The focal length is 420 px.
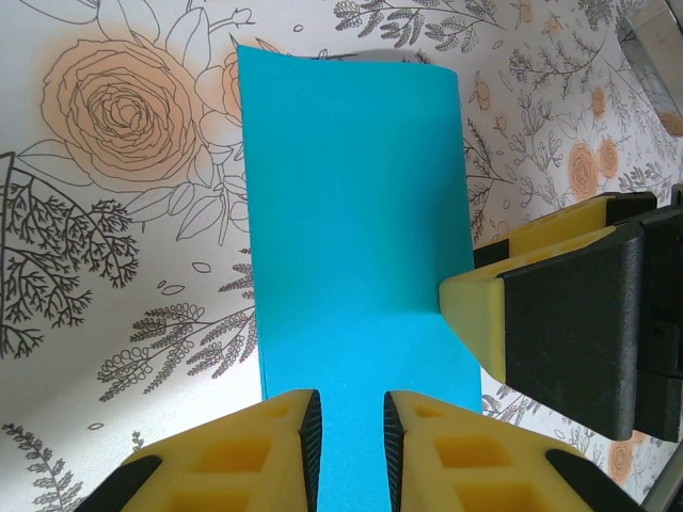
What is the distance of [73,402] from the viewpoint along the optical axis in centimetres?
10.4

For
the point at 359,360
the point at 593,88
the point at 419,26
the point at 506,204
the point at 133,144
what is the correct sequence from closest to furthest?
the point at 133,144 → the point at 359,360 → the point at 419,26 → the point at 506,204 → the point at 593,88

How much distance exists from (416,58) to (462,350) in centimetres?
12.6

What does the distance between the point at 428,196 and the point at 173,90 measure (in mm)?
100

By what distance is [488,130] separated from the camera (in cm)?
20.6

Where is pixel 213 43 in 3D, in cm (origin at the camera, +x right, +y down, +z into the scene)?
(-4.0, -6.5, 12.6)

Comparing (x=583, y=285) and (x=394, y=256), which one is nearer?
(x=583, y=285)

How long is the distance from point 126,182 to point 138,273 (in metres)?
0.025

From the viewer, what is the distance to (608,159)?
11.30 inches

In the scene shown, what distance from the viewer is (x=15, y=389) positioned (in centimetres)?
9.7

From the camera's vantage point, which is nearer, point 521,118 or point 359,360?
point 359,360

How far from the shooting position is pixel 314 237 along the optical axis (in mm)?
144

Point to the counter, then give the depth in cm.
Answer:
(117,321), 11.0 cm

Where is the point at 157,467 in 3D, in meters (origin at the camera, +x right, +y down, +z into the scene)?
(-0.028, 0.031, 0.060)

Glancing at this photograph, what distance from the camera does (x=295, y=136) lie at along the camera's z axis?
141 mm

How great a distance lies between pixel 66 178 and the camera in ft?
0.340

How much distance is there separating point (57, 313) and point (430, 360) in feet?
0.416

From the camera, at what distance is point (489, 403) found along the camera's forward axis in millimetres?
204
